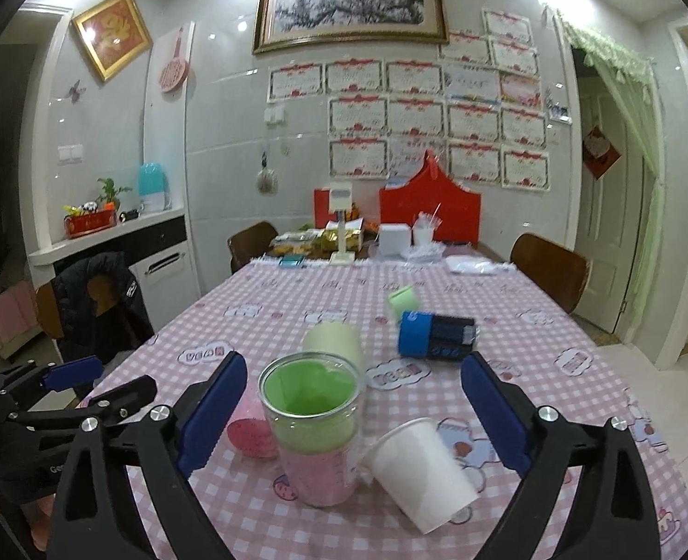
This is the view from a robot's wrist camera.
Question: Verify: the white paper cup located at x=423, y=473 has smaller depth from the camera than the pink checked tablecloth located at x=562, y=392.
Answer: yes

Question: Verify: point x=272, y=91 has smaller depth from the camera than the small green cup located at x=403, y=299.
Answer: no

Question: Verify: point x=283, y=175 has smaller depth from the camera than point x=358, y=321.
Answer: no

Question: Verify: point x=182, y=355 has smaller depth from the camera than point x=525, y=143.
Answer: yes

Question: How far does point x=484, y=207 lie from the point of view of this shot, in cm? Round it. Just the number.
Answer: 123

Question: What's the straight distance from the small green cup located at x=403, y=299 over to the pink checked tablecloth located at x=562, y=392, in cm? Round it. Just the number.
Answer: 31

